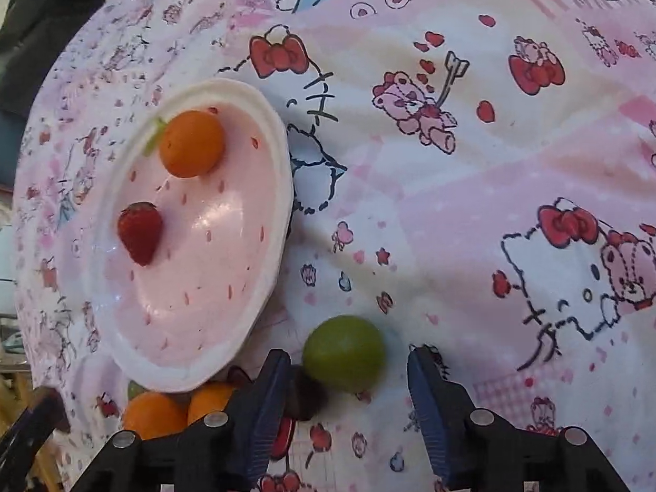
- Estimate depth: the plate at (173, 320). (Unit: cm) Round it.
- 19cm
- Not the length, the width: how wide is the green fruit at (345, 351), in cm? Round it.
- 3cm
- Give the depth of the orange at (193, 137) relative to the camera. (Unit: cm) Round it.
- 16cm
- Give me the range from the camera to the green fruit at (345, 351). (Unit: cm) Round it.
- 12cm
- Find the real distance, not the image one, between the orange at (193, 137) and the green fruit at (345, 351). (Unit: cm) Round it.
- 15cm
